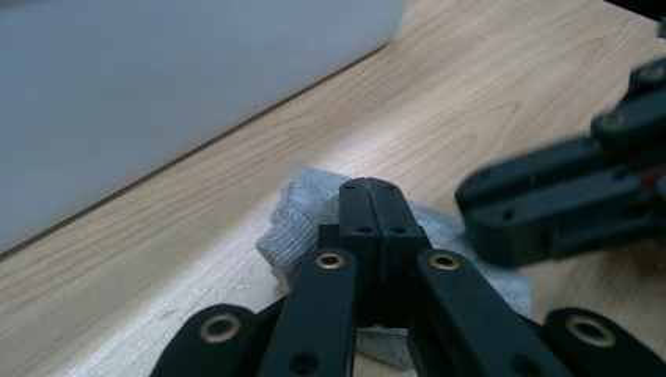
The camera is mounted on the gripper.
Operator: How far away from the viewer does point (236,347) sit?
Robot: ~5.2 centimeters.
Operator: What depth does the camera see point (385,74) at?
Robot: ~20.6 centimeters.
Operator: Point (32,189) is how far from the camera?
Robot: ~10.5 centimeters.
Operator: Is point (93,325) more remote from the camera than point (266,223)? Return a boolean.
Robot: False
